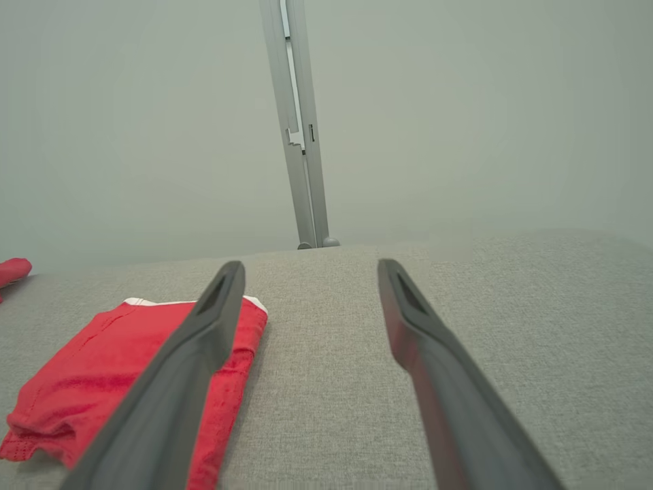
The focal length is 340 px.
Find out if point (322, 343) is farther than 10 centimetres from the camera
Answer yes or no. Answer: yes
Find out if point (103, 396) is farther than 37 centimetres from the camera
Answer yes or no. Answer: no
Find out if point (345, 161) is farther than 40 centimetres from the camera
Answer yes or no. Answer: yes
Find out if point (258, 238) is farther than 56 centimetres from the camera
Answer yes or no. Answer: yes
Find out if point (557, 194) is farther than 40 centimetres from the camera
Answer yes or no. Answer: yes
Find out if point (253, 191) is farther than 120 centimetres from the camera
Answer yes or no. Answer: no
